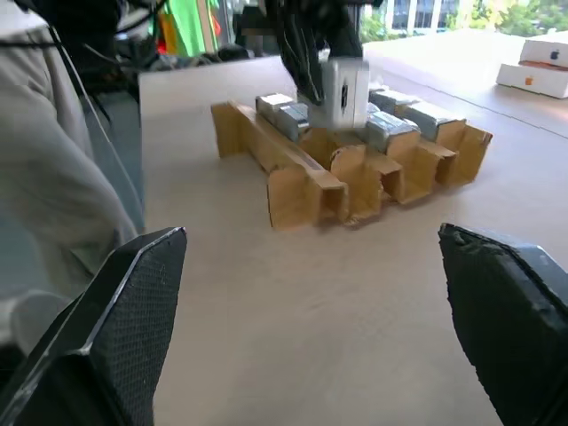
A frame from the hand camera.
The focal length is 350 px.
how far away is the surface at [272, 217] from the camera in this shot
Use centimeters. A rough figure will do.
approx. 23 centimeters

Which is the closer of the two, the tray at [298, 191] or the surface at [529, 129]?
the tray at [298, 191]

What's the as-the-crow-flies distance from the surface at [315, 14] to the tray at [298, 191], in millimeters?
approx. 118 millimeters

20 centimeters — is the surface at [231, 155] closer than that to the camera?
no

